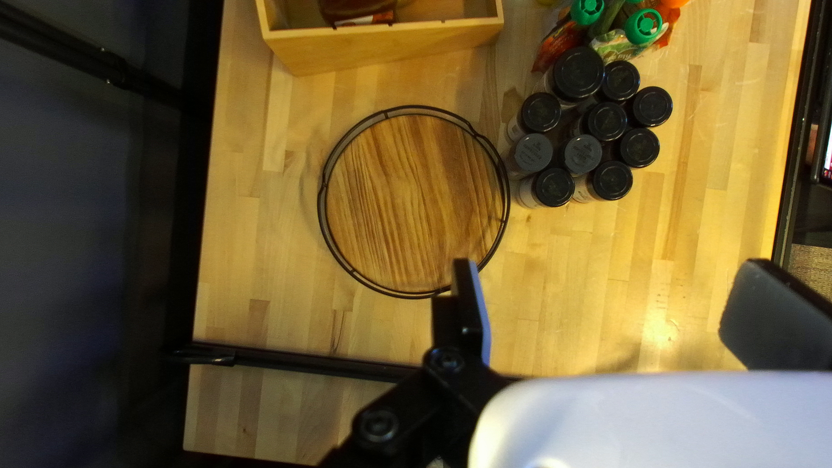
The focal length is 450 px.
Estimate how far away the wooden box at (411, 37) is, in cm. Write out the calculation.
Physical size: about 28.1 cm
Opposite edges: (263, 37), (495, 37)
Size in the image = 495 - 263 = 232 px
Distance = focal length * physical size / size in the image = 450 * 28.1 / 232 = 54.5 cm
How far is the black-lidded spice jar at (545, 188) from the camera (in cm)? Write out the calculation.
Physical size: about 4.0 cm
Opposite edges: (544, 170), (546, 206)
Size in the image = sqrt((546 - 544)^2 + (206 - 170)^2) = 36 px
Distance = focal length * physical size / size in the image = 450 * 4.0 / 36 = 50.0 cm
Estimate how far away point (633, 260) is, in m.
0.61
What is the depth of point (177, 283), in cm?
79.8
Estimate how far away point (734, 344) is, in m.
0.14
